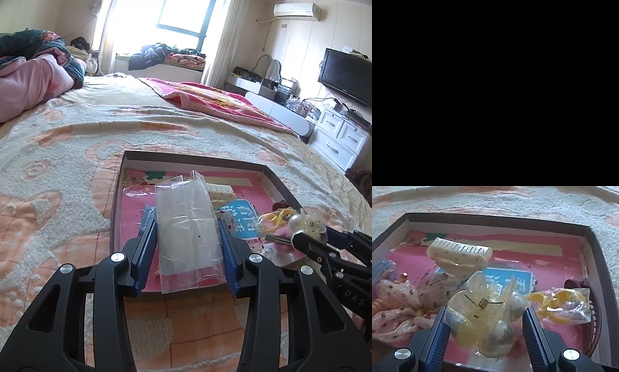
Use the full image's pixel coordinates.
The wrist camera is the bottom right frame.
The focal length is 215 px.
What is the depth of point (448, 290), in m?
0.212
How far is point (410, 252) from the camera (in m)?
0.311
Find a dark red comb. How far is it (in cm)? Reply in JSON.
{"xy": [593, 317], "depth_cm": 16.4}
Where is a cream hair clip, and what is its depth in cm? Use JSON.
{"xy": [459, 255], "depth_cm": 24.0}
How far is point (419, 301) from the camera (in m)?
0.201
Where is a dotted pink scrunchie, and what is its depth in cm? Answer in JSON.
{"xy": [405, 307], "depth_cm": 19.5}
